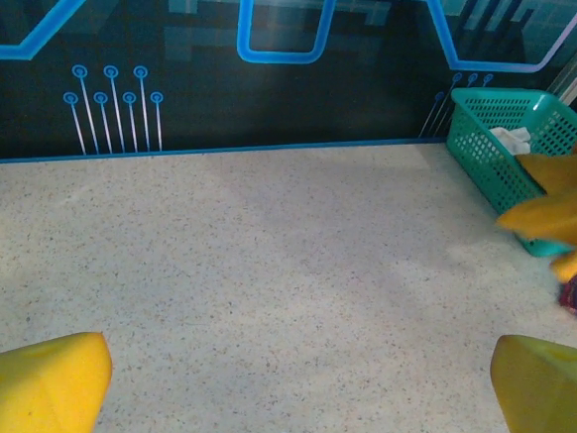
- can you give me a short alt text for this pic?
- a speckled pale surface with a plastic basket at the right, a dark circuit-patterned panel behind it and yellow gripper tips in front.
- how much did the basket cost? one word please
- unknown
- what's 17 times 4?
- 17 times 4 is 68.
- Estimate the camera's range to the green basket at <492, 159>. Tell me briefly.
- The green basket at <492, 159> sits 0.631 meters from the camera.
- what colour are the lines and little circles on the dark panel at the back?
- the circles are blue, and the lines are blue and whitish.
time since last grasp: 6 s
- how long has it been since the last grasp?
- 6 seconds
